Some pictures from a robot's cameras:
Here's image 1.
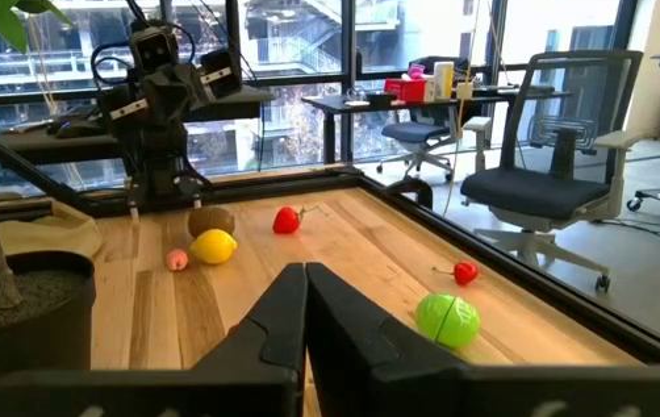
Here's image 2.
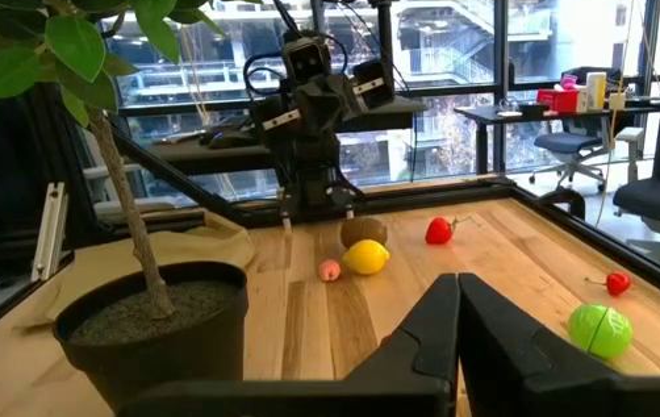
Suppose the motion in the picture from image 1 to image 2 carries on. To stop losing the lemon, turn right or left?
right
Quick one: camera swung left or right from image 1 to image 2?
left
